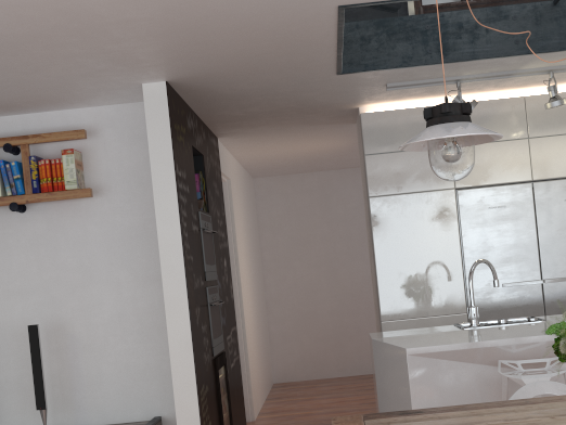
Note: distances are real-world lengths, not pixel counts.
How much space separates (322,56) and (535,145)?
232 cm

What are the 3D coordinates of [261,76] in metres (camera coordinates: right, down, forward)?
(-0.12, -0.80, 5.76)

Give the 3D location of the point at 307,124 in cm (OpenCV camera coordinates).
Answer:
(20, -71, 780)

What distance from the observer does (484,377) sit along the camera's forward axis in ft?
16.8

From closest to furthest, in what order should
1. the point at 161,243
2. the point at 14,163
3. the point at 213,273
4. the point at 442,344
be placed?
the point at 442,344 < the point at 161,243 < the point at 14,163 < the point at 213,273

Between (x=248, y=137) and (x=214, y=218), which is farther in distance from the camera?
(x=248, y=137)

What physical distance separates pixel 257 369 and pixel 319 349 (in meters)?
2.10

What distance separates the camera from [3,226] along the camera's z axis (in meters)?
6.19

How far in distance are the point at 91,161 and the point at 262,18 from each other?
2116 millimetres

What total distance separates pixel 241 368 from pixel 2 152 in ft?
11.2

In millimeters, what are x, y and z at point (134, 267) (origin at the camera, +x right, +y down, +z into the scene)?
(-940, 350, 6130)

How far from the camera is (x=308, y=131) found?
8235 mm

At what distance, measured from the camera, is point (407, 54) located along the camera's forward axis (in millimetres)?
5865

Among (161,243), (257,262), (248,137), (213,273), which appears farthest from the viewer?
(257,262)

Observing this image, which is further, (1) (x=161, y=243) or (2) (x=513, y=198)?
(2) (x=513, y=198)

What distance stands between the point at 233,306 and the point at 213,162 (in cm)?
123

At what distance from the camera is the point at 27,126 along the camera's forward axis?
6.22 metres

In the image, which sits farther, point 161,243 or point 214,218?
point 214,218

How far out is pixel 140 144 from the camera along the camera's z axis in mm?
6174

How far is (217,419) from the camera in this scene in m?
6.20

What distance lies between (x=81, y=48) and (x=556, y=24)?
9.39ft

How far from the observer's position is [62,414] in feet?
20.0

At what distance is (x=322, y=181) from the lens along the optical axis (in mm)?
11687
